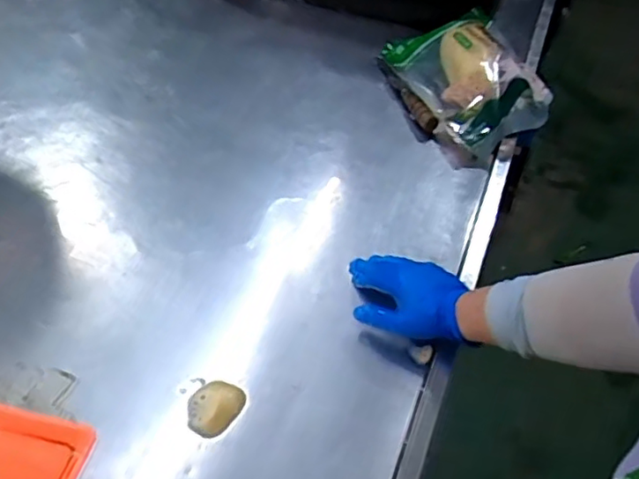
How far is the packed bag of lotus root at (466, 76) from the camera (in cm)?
97.1
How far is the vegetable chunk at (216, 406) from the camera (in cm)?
63.9
